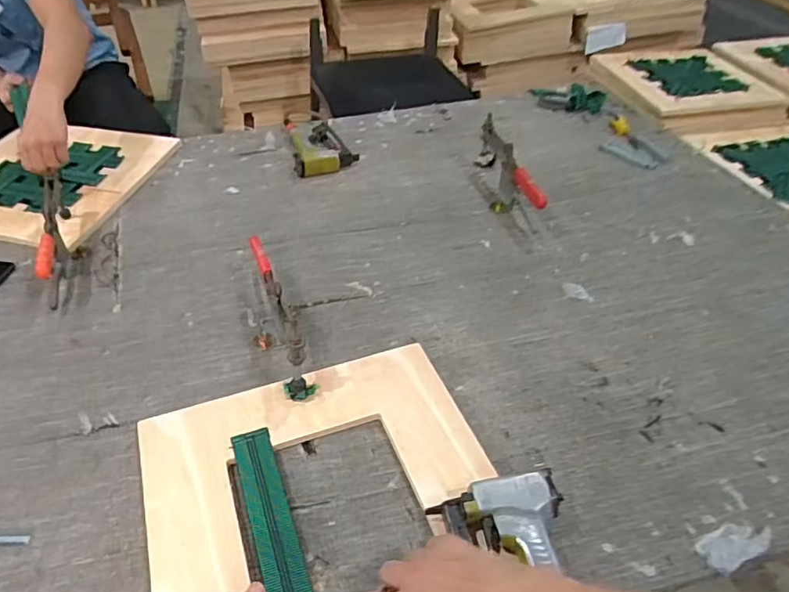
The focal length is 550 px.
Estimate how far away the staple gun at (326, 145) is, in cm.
125.0
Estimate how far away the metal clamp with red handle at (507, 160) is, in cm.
107.0
